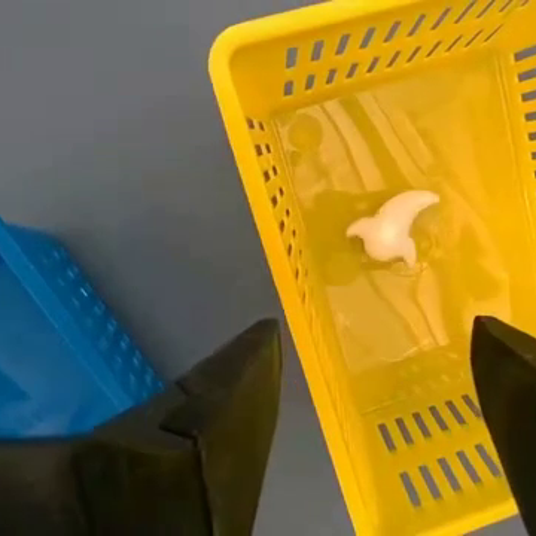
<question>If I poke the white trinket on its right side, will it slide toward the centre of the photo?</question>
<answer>Yes.</answer>
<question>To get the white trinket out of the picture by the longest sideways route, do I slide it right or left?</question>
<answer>Left.</answer>
